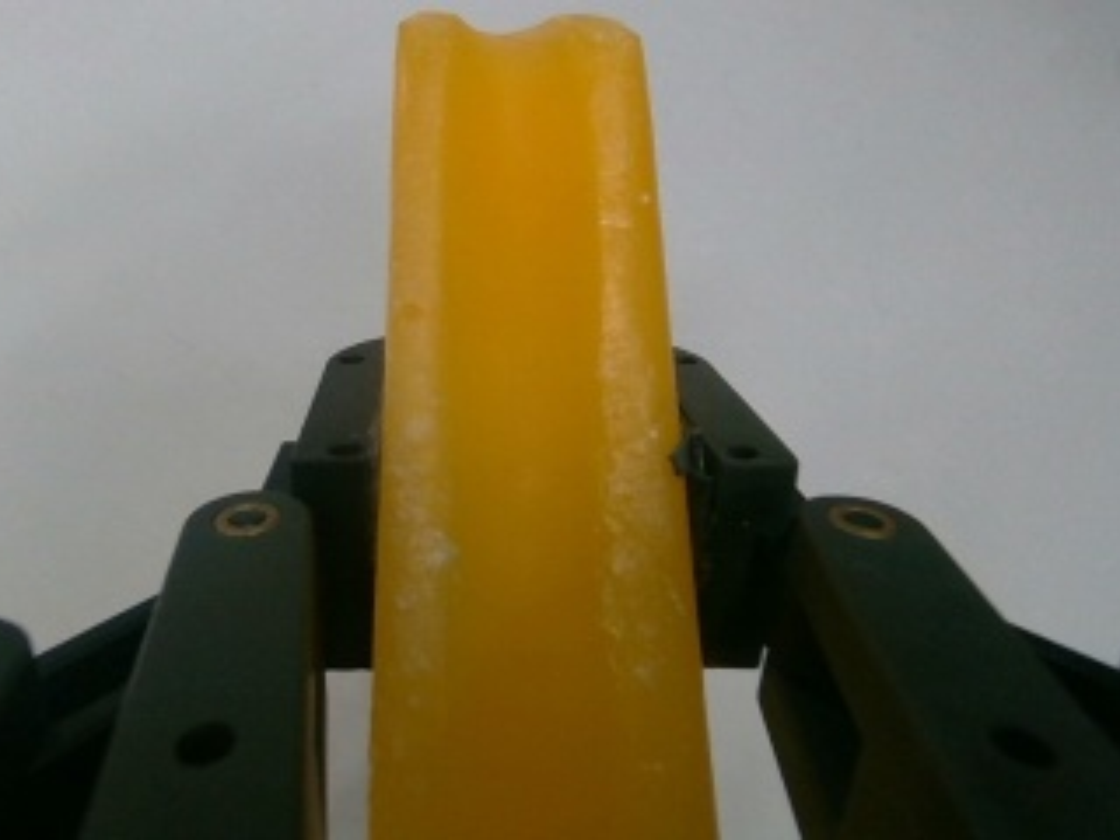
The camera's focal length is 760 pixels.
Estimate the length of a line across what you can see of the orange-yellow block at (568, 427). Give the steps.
Real span ≈ 3.2 cm
Edge pixels: (383, 427), (677, 427)
Span in the image = 677 - 383 = 294 px
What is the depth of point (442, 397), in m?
0.082
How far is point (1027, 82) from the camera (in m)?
0.246
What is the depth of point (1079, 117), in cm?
24.4
